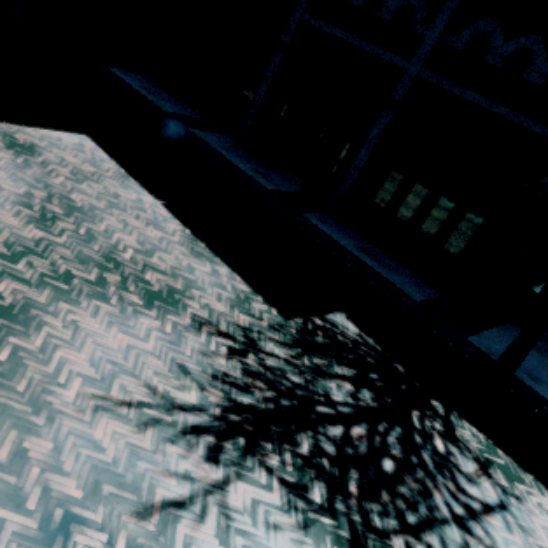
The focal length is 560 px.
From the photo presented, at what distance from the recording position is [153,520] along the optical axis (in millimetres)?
5093

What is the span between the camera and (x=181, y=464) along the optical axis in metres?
5.84

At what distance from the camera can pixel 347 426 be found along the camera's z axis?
26.2ft

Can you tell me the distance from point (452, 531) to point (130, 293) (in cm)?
521

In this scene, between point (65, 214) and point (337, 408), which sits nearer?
point (337, 408)

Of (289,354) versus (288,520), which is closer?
(288,520)

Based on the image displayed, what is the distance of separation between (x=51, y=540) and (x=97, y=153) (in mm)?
9611

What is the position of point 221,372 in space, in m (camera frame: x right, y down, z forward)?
(-0.75, 1.34, 7.61)

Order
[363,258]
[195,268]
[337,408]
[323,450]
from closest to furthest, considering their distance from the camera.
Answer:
[323,450] < [337,408] < [195,268] < [363,258]

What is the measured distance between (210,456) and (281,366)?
2488 mm

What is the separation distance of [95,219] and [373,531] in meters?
6.52

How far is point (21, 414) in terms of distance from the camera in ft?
17.4

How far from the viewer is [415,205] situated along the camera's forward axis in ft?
48.7

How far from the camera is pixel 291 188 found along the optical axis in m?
16.7

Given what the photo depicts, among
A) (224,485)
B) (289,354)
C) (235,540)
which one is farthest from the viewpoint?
(289,354)

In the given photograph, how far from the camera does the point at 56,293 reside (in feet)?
23.8

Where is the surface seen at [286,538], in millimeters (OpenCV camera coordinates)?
(92, 2690, 5749)

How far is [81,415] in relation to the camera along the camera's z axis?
5694mm

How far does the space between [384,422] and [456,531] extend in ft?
5.65

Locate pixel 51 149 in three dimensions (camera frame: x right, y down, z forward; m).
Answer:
(-4.73, -2.63, 11.31)

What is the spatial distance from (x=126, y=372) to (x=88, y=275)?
202cm

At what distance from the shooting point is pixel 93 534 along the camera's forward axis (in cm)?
466

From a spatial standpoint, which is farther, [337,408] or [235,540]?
[337,408]
